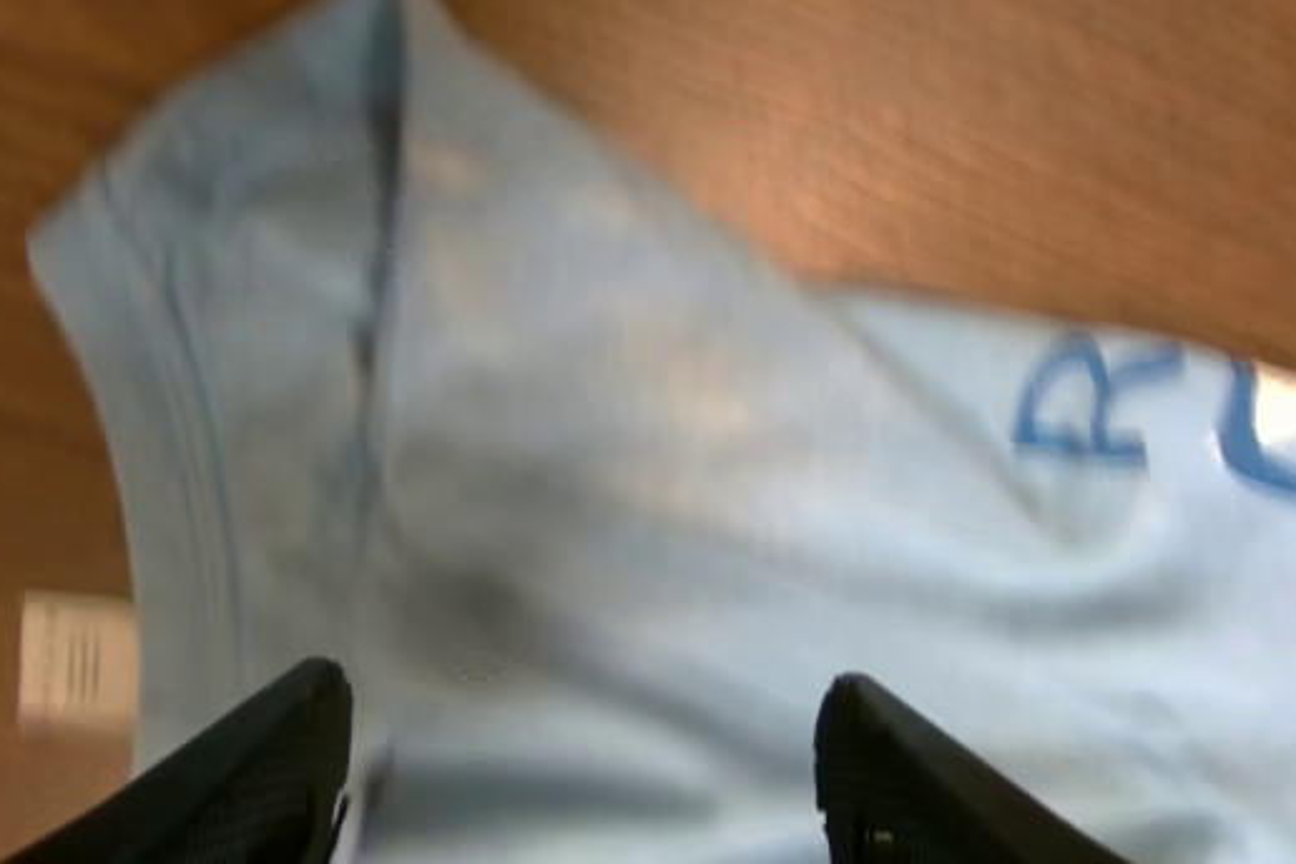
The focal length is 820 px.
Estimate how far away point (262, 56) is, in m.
0.14
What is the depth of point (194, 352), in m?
0.15
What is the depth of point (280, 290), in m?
0.15
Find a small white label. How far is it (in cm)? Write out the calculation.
Location: (76, 636)
Opposite edges: (21, 661), (136, 661)
Size in the image = 136 - 21 = 115 px
True size ≈ 2.3 cm
Depth = focal length · true size / size in the image = 820 · 2.3 / 115 = 16.4 cm
